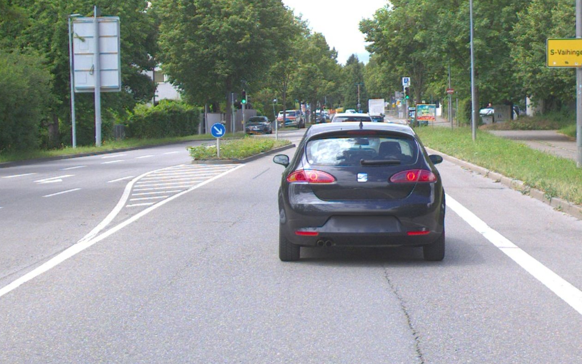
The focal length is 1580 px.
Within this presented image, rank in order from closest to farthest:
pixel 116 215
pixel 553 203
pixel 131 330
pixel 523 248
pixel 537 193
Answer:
pixel 131 330
pixel 523 248
pixel 116 215
pixel 553 203
pixel 537 193

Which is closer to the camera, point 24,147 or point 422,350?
point 422,350

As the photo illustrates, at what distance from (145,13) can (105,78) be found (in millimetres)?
5073

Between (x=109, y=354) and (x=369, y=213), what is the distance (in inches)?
211

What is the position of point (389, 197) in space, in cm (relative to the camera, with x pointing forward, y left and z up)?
(1527, -95, -15)

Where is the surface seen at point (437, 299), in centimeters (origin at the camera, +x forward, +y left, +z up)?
(1320, -123, -98)

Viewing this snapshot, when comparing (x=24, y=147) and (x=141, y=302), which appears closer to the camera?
(x=141, y=302)

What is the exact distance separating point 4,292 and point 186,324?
2.63 meters

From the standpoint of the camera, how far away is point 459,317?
1209cm

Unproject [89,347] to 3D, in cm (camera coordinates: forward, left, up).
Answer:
(1063, 135, -110)

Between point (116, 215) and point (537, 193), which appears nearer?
point (116, 215)

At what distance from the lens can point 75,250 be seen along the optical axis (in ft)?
58.3

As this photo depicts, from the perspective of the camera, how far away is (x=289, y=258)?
1679 cm

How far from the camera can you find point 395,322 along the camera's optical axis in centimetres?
1180

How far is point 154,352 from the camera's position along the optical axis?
10.4 metres

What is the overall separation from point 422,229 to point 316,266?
1284mm

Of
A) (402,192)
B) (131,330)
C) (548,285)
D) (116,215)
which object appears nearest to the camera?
(131,330)

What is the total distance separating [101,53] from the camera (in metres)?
75.0

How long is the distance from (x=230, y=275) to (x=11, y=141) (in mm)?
39393

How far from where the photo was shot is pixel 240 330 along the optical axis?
11354mm

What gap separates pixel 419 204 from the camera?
15.3 metres

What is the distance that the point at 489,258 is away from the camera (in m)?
16.8

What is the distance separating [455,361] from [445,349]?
47 centimetres
